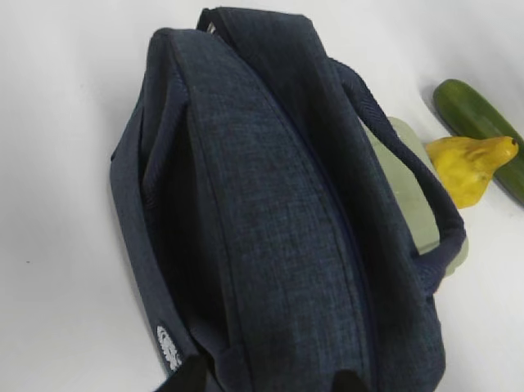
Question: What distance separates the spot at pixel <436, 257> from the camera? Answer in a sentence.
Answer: Relative to the camera, the spot at pixel <436, 257> sits at a depth of 0.204 metres.

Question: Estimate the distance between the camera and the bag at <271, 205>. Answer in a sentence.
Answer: The photo places the bag at <271, 205> at a depth of 0.162 metres.

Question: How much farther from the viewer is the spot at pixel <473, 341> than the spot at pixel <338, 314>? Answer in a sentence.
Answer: Subtracting the depth of the spot at pixel <338, 314> from that of the spot at pixel <473, 341> gives 0.238 metres.

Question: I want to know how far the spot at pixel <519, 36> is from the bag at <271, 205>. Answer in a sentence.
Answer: The spot at pixel <519, 36> and the bag at <271, 205> sit about 0.556 metres from each other.

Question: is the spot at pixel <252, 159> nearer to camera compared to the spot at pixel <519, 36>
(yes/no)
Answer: Yes

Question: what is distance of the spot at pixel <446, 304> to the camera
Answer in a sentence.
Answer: In camera coordinates, the spot at pixel <446, 304> has a depth of 0.399 metres.

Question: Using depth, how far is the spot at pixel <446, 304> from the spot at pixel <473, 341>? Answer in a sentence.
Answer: The spot at pixel <473, 341> lies at a distance from the spot at pixel <446, 304> of about 0.041 metres.

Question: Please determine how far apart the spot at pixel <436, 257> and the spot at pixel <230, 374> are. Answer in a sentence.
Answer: The distance separating the spot at pixel <436, 257> and the spot at pixel <230, 374> is roughly 0.116 metres.

